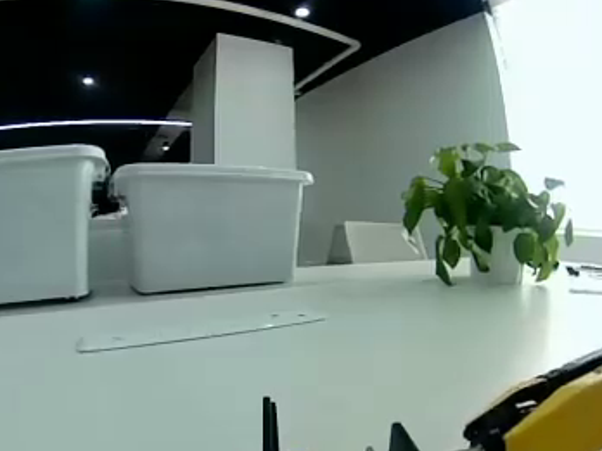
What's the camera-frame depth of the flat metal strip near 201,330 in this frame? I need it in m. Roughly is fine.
Looks like 0.40 m.

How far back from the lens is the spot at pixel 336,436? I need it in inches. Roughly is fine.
The spot at pixel 336,436 sits about 7 in away.

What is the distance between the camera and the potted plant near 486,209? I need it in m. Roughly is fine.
It's roughly 0.69 m from the lens.

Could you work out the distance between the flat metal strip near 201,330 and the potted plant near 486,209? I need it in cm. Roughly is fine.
Looks like 61 cm.

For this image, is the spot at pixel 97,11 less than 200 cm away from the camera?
no

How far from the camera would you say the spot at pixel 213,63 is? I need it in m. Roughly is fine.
The depth is 2.90 m.

